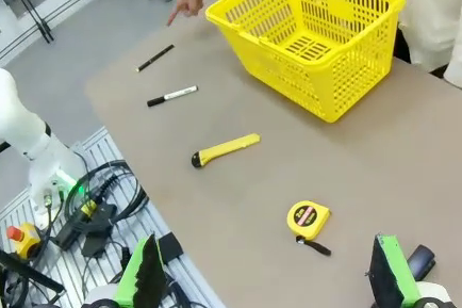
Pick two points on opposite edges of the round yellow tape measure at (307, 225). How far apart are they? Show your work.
Actual span ≈ 7.5 cm
Opposite edges: (307, 200), (308, 245)
Apparent span = √((308 - 307)² + (245 - 200)²) = 45 px
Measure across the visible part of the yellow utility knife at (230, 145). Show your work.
Actual span ≈ 14.4 cm
Opposite edges: (191, 162), (257, 134)
Apparent span = √((257 - 191)² + (162 - 134)²) = 72 px
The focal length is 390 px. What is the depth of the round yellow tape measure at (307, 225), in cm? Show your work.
Depth = focal length · actual span / apparent span = 390 · 7.5 / 45 = 65.0 cm
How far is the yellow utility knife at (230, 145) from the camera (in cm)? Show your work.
Depth = focal length · actual span / apparent span = 390 · 14.4 / 72 = 78.0 cm
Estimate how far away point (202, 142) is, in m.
0.814
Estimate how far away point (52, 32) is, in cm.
390.3
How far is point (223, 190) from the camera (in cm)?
71.5
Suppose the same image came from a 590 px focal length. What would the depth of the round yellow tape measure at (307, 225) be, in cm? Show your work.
Depth = focal length · actual span / apparent span = 590 · 7.5 / 45 = 98.3 cm
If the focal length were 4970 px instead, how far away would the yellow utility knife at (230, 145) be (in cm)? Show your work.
Depth = focal length · actual span / apparent span = 4970 · 14.4 / 72 = 994.0 cm
